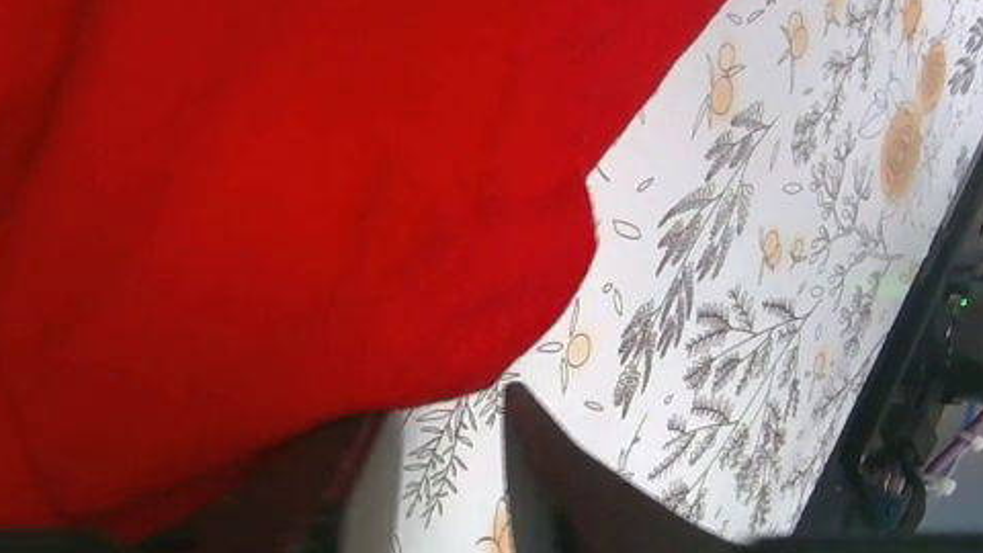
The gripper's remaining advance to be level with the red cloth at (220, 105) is 0.9 cm.
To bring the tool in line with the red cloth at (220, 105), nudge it left.
